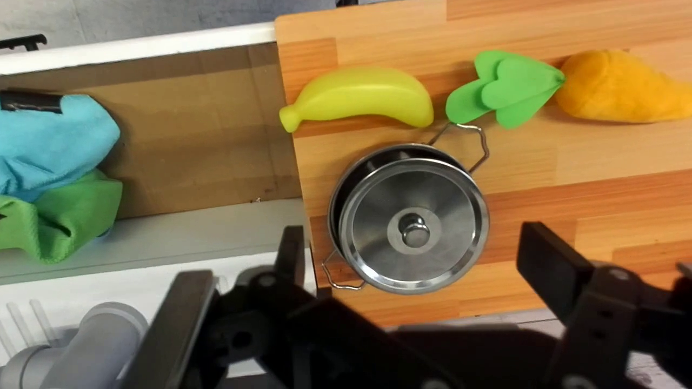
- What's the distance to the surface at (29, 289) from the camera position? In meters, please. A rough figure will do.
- 0.32 m
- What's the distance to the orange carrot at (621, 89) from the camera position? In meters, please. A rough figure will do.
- 0.23 m
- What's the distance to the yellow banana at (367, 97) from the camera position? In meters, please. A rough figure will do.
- 0.24 m
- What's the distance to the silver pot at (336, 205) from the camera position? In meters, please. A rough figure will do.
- 0.27 m
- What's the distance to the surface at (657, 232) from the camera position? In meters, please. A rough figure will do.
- 0.31 m
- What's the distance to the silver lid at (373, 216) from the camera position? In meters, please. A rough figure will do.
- 0.26 m
